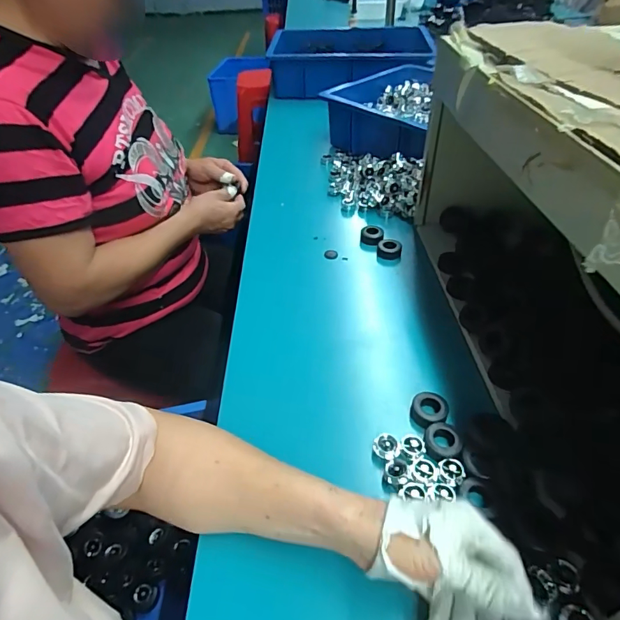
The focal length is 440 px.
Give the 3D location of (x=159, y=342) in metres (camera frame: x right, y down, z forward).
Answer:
(-0.295, 0.063, 0.863)

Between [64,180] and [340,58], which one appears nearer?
[64,180]

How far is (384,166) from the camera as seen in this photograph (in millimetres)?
807

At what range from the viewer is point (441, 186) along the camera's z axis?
2.306 ft

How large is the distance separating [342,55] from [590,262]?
1.07 m

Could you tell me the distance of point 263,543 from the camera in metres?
0.40

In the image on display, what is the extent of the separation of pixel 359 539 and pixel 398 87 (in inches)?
38.92

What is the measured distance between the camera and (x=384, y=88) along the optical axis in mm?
1014

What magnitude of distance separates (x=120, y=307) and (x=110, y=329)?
44 mm

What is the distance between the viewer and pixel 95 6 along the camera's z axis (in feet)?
1.77

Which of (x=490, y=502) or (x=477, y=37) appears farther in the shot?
(x=477, y=37)

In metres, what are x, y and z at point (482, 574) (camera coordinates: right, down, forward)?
(0.113, 0.173, 0.288)

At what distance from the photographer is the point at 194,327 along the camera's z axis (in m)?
0.88

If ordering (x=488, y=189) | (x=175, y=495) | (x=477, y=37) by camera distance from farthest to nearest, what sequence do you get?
(x=488, y=189) → (x=477, y=37) → (x=175, y=495)

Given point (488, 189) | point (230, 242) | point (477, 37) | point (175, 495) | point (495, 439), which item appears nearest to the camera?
point (175, 495)

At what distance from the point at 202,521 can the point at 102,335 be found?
499mm

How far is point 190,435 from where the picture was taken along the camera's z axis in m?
0.39

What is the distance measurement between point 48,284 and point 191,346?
0.32 metres

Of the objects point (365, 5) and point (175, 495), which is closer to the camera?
point (175, 495)

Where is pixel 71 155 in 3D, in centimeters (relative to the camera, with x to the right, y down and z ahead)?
(-30.7, -19.9, 56.7)

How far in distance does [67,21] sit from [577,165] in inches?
23.87

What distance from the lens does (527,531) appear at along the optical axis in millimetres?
357

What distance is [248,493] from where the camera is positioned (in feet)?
1.16
